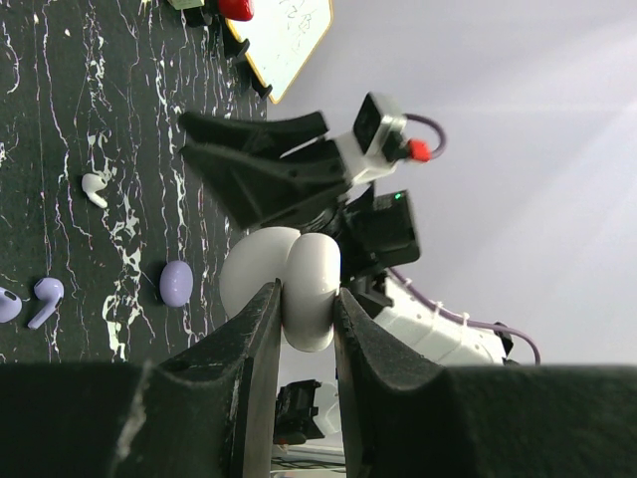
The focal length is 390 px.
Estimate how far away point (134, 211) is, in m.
0.358
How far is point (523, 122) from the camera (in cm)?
77.7
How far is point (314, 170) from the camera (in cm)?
30.3
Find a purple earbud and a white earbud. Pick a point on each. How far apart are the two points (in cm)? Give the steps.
Purple earbud: pixel (50, 289), depth ≈ 24.9 cm
White earbud: pixel (94, 183), depth ≈ 29.3 cm
Difference in the image plane ≈ 7.5 cm
Depth difference = 29.3 − 24.9 = 4.4 cm
Straight-line distance = √(difference in the image plane² + depth difference²) = √(7.5² + 4.4²) = 8.7 cm
